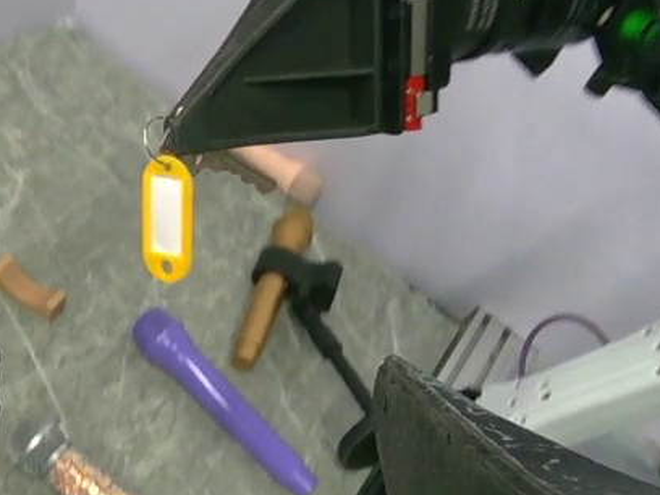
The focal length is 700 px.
> Where along the depth axis is the surface at (600, 489), counting from the camera, in cm?
Around 8.4 cm
> Tell me the distance between the camera and the surface at (288, 41). In cm, please.
Around 26.3 cm
> The surface at (46, 70) — depth, in cm?
Around 89.7 cm
> For this image, determine the depth of the surface at (537, 84). In cm, please.
Around 76.7 cm
> What is the distance between the camera and the surface at (316, 346), in cm?
Around 75.1 cm
> Tell me if the surface at (33, 0) is beyond 200 cm from the camera. Reply YES or NO.
NO
